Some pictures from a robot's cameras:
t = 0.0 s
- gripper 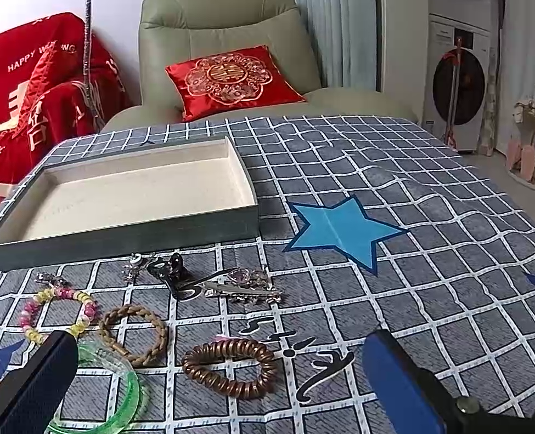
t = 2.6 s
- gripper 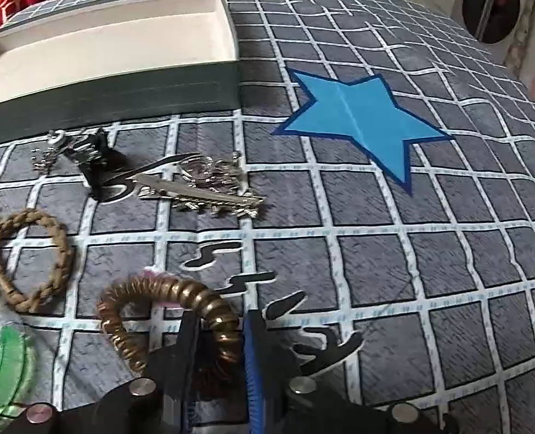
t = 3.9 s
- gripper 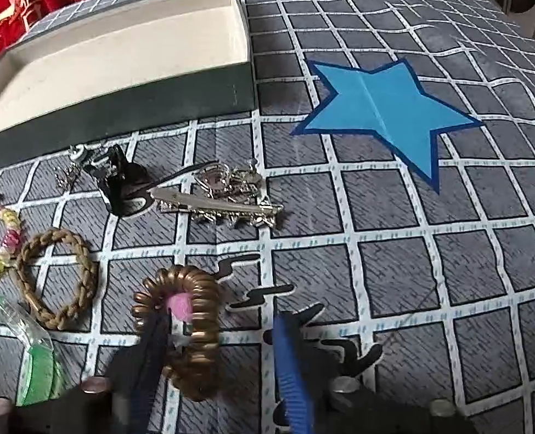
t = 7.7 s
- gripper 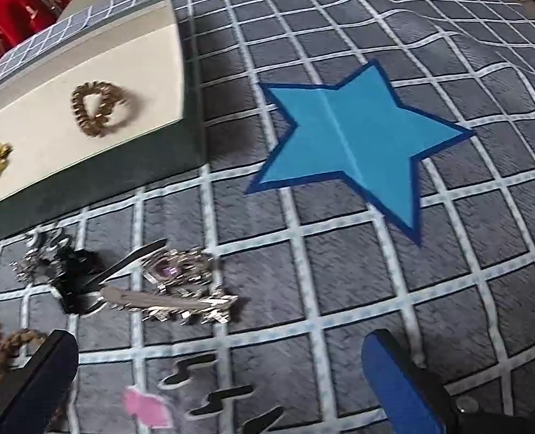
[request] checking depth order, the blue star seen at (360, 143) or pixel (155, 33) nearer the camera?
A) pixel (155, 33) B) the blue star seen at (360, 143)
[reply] B) the blue star seen at (360, 143)
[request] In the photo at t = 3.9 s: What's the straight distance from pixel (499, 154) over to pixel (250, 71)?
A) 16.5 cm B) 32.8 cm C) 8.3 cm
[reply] A) 16.5 cm
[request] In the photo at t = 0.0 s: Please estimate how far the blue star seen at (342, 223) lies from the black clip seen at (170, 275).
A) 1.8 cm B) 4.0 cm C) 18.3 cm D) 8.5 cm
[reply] C) 18.3 cm
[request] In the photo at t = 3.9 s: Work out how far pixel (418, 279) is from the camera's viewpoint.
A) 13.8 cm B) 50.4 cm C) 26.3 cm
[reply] A) 13.8 cm
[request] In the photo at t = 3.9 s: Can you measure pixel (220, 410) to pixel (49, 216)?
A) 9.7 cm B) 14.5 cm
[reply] B) 14.5 cm
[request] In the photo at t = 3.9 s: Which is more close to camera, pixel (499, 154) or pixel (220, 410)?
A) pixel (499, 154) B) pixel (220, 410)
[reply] B) pixel (220, 410)
